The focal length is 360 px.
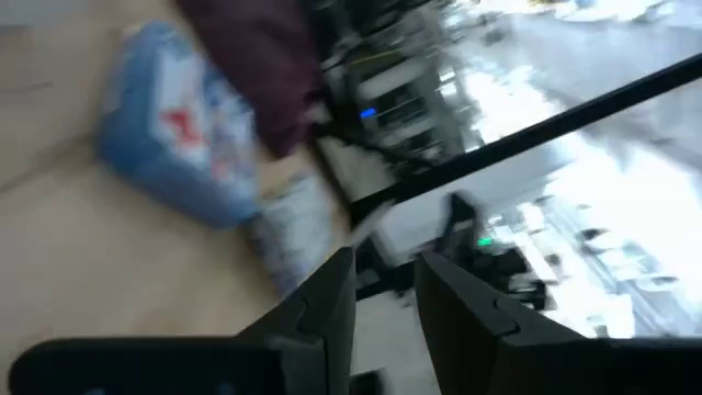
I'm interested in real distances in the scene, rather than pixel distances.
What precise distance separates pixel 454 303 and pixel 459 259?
379 mm

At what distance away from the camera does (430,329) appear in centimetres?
9.0

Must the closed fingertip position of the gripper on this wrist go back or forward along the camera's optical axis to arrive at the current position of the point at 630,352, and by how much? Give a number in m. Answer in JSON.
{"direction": "back", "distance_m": 0.075}

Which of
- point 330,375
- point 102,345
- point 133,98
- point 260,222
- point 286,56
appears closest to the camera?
point 102,345

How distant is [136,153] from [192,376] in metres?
0.26

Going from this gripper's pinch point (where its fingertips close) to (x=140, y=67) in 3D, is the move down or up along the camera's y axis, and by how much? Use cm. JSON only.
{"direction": "up", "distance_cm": 12.6}

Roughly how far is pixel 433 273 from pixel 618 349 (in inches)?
2.08

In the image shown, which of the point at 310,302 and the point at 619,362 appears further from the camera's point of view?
the point at 310,302

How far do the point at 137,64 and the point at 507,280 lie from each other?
42.6 centimetres

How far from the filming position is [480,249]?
440 mm

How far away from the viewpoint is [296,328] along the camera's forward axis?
0.06 meters

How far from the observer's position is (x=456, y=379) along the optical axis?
7.5 centimetres

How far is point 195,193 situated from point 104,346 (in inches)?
11.03

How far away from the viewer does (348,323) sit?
0.08 metres

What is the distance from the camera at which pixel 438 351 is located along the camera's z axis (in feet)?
0.28

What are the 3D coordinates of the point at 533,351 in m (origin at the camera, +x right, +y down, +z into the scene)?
(0.025, 0.021, 0.049)

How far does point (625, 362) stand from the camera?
3.5cm

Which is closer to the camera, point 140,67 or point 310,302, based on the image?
point 310,302

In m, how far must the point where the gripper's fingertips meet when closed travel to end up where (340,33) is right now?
0.59

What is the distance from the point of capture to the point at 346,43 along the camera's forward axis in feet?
2.06

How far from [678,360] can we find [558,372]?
12mm

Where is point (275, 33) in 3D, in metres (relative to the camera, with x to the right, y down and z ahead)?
(-0.112, -0.240, 0.505)

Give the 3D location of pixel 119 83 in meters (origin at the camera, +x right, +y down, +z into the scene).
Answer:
(-0.173, -0.087, 0.259)

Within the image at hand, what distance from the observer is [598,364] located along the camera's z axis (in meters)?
0.04

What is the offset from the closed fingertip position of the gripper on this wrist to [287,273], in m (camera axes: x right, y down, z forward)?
(-0.081, 0.059, 0.272)

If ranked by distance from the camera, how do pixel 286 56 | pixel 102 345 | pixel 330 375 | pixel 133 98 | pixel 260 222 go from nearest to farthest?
1. pixel 102 345
2. pixel 330 375
3. pixel 133 98
4. pixel 260 222
5. pixel 286 56

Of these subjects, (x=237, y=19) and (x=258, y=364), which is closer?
(x=258, y=364)
